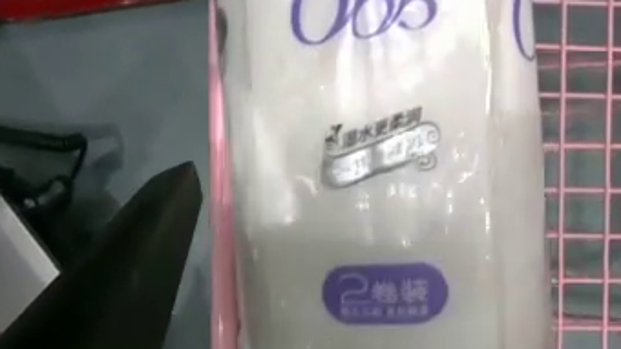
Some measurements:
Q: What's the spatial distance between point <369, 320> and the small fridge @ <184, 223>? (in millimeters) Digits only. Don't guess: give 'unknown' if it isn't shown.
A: unknown
Q: At which pixel can you see the pack, and how far away, in millimeters? Don't guess: give 'unknown' if it isn't shown.
A: <384, 242>, 127 millimetres
Q: which one closer to camera, point <594, 165> or point <479, 278>?
A: point <479, 278>
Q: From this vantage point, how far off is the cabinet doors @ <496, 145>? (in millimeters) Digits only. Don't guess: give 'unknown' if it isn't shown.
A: unknown
